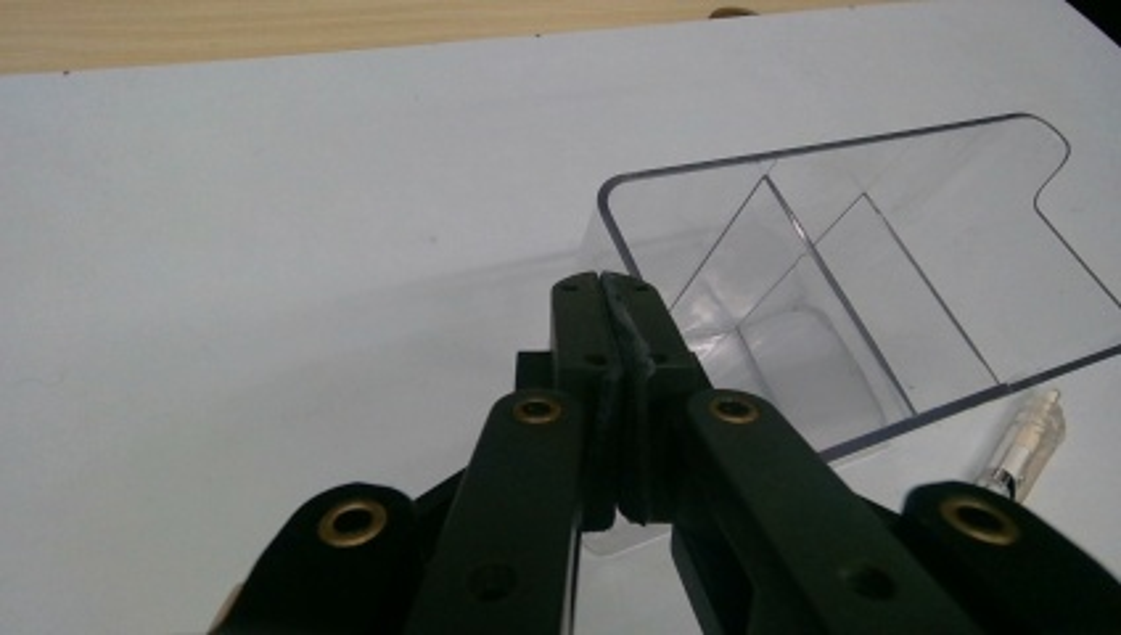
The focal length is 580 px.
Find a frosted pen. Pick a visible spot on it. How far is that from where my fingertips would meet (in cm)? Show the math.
Where the fingertips would meet: at (609, 356), depth ≈ 11.4 cm
Frosted pen: at (1037, 429), depth ≈ 22.1 cm
Ahead = object depth - fingertip depth = 22.1 - 11.4 = 10.7 cm
Right of the fingertips ≈ 17.6 cm
Down from the fingertips ≈ 3.6 cm
Straight-line distance = sqrt(ahead^2 + right^2 + down^2) = sqrt(10.7^2 + 17.6^2 + 3.6^2) = 20.9 cm
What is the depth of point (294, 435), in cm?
17.6
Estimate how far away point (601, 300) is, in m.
0.109
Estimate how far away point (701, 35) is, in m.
0.306
